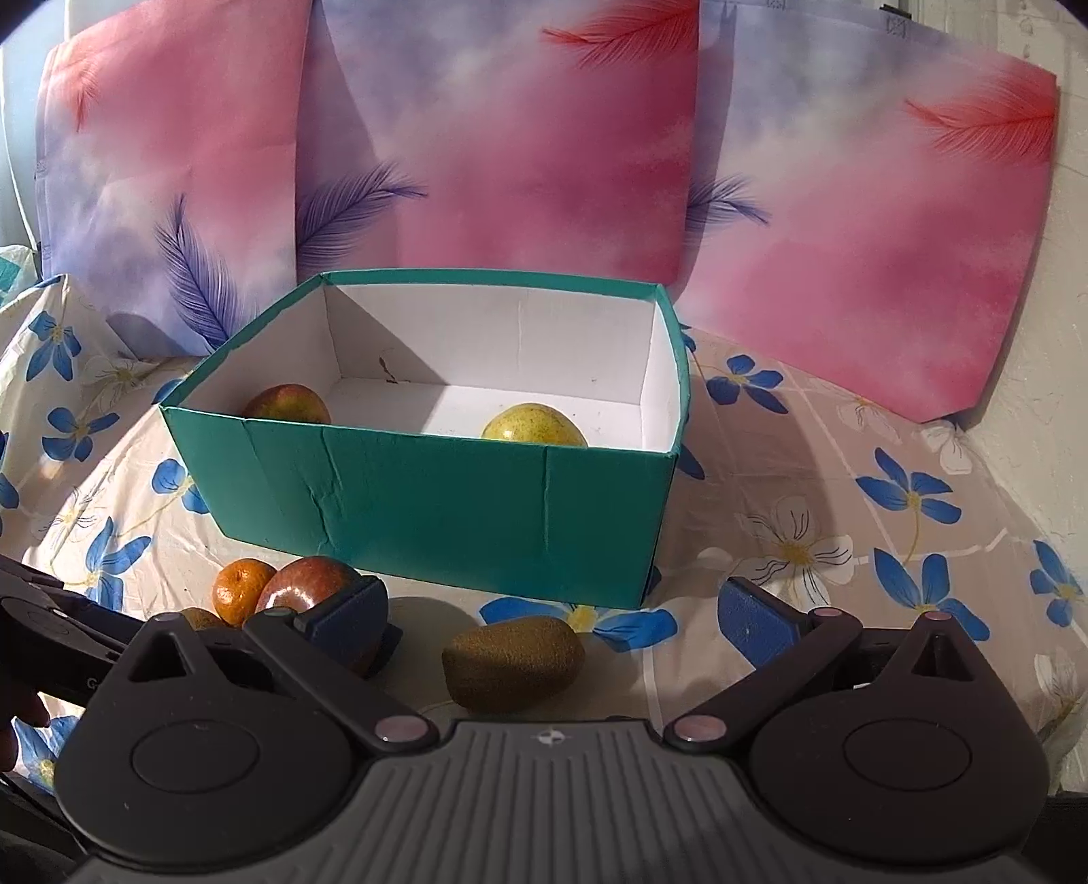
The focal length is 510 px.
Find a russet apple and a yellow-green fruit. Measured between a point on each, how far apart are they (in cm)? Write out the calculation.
Russet apple: at (296, 403), depth ≈ 30.2 cm
Yellow-green fruit: at (530, 421), depth ≈ 30.7 cm
Difference across the image ≈ 15.4 cm
Depth difference = 30.7 − 30.2 = 0.5 cm
Straight-line distance = √(difference across the image² + depth difference²) = √(15.4² + 0.5²) = 15.4 cm
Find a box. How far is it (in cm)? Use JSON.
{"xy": [413, 357], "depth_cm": 42.0}
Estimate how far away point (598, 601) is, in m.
0.265
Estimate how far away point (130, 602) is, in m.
0.242
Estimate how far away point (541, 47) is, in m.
0.355
